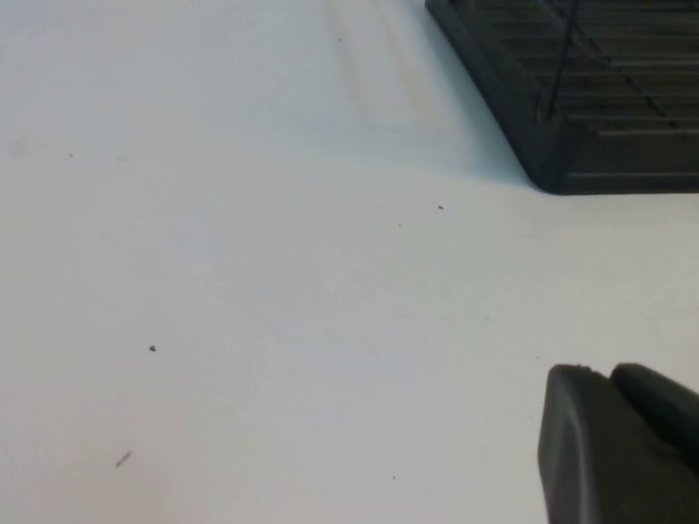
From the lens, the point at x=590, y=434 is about 0.09 metres away.
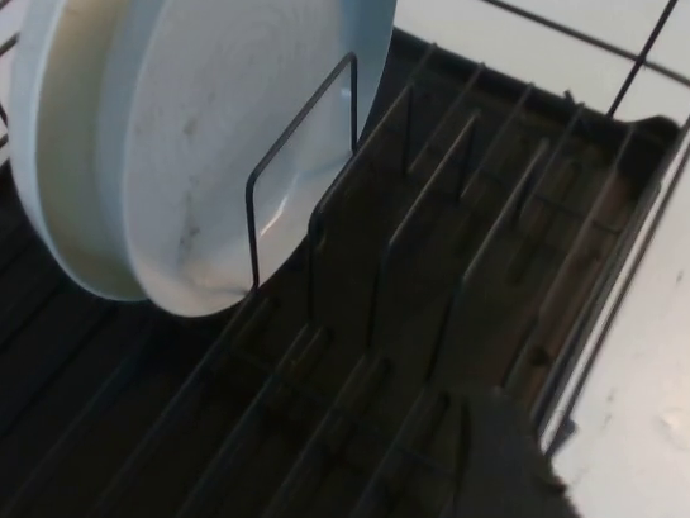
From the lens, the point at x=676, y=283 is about 0.38 metres away.
